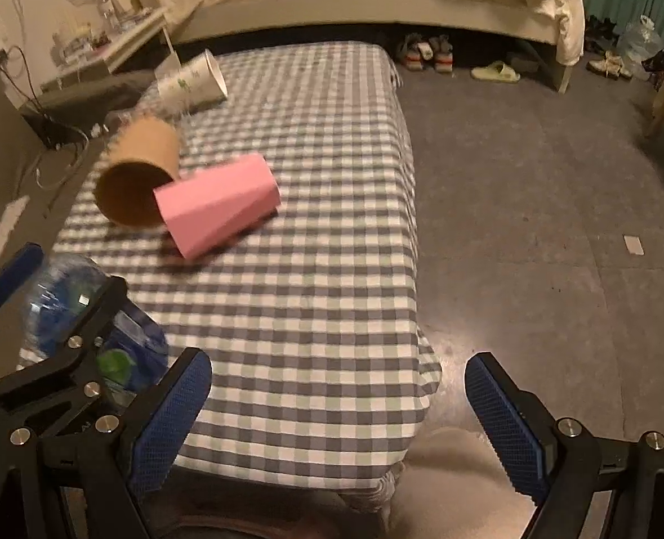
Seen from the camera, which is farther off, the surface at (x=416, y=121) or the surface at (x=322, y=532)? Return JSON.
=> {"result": "surface at (x=416, y=121)"}
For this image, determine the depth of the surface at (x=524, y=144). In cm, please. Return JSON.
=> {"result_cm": 106.2}
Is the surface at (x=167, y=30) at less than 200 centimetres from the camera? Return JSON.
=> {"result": true}
